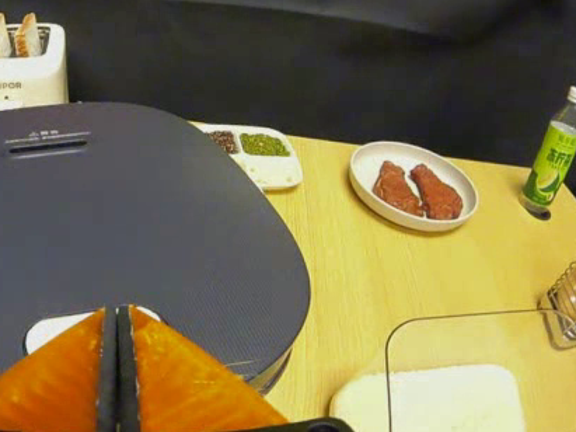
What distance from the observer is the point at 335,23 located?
2.233ft

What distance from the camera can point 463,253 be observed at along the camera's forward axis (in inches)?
20.05

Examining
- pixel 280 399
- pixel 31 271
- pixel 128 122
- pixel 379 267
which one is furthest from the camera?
pixel 379 267

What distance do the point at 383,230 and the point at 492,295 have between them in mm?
161

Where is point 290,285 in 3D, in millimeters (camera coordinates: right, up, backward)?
(2, -32, -183)

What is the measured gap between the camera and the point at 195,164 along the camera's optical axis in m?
0.227

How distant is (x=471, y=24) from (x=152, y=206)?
0.756 m

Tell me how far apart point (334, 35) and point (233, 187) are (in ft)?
1.910

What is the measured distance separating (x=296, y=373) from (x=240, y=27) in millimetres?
574

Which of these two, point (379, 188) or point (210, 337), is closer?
point (210, 337)

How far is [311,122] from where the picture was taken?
2.612ft

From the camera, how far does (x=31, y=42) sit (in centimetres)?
42.2

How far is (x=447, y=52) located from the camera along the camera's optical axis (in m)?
0.754

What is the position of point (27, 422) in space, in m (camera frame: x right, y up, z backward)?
(-0.050, -0.055, -0.077)

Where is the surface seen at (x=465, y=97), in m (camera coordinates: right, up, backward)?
(0.365, 0.232, -0.808)

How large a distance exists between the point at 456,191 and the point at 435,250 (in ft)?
0.434

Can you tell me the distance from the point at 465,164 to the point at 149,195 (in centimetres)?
63.8

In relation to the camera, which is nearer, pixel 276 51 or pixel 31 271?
pixel 31 271

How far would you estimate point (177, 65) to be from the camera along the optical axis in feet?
2.177

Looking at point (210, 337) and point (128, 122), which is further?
point (128, 122)

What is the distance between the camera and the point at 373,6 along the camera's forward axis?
0.673 m

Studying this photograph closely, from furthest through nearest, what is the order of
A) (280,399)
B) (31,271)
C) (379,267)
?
(379,267)
(280,399)
(31,271)

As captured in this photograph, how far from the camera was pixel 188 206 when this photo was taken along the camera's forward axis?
0.664 feet
